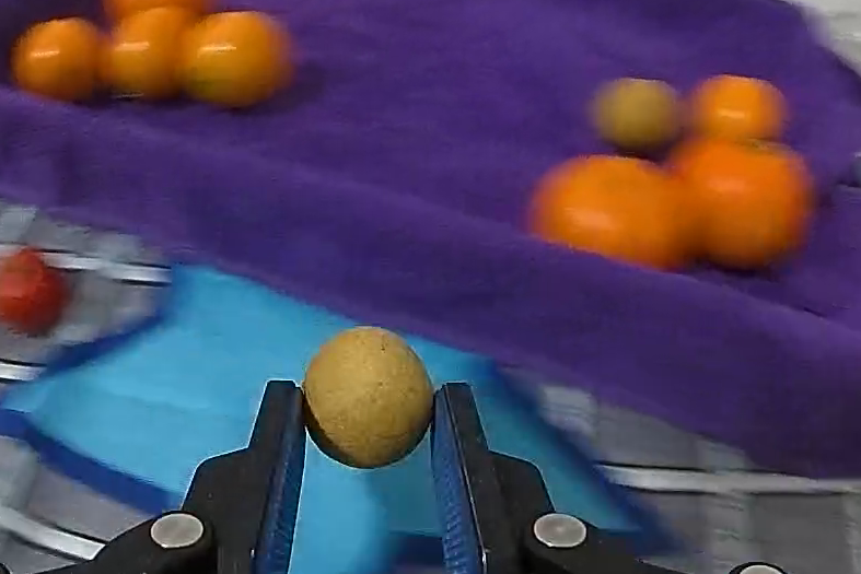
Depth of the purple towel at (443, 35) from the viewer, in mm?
~274 mm
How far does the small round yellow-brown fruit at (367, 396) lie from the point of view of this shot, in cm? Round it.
~11 cm
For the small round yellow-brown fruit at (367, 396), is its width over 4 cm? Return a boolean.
False
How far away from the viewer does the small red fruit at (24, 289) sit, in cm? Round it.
~16 cm
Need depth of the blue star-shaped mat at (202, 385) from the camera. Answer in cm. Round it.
~16 cm
